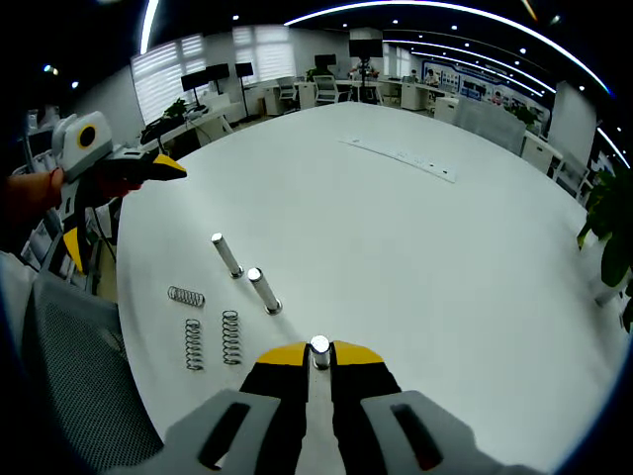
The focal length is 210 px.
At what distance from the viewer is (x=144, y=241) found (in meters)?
0.28

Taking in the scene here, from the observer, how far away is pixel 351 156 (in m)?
0.41

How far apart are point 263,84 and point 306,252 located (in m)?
5.31

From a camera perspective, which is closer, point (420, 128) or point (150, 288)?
point (150, 288)

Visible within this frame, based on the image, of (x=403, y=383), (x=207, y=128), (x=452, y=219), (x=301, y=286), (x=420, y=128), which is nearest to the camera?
(x=403, y=383)

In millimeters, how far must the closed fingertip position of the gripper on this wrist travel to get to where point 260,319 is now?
87

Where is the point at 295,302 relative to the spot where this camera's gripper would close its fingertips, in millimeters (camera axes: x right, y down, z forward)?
(-29, -6, 72)

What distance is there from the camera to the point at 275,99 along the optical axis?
11.933 ft

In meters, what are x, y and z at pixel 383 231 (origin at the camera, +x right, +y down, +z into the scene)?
(0.079, -0.018, 0.255)

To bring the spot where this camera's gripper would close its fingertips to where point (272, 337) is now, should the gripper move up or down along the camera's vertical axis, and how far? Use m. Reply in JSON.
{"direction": "down", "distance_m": 0.023}

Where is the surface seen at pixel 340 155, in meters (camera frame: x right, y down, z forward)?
(0.043, -0.192, 0.418)

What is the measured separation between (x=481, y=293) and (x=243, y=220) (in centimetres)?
32.7

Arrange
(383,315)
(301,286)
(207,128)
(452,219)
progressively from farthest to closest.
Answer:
1. (207,128)
2. (452,219)
3. (301,286)
4. (383,315)

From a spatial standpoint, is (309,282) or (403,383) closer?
(403,383)

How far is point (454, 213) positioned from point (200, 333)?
37.2 cm

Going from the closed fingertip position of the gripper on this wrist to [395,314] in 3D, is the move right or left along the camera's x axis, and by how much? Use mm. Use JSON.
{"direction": "right", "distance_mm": 66}

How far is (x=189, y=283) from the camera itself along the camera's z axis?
21.8 cm

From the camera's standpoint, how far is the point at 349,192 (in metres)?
0.32

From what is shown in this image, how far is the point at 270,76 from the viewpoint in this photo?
145.73 inches

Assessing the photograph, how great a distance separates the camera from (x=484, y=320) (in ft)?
0.52

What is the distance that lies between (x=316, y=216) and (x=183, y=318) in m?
0.21

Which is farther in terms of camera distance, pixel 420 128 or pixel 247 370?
pixel 420 128

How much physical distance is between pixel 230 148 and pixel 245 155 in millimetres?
119

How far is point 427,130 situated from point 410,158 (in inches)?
13.06

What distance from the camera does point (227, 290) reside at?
0.21 m

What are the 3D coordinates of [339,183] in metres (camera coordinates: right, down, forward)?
(0.032, -0.103, 0.338)

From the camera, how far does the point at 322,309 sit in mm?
191
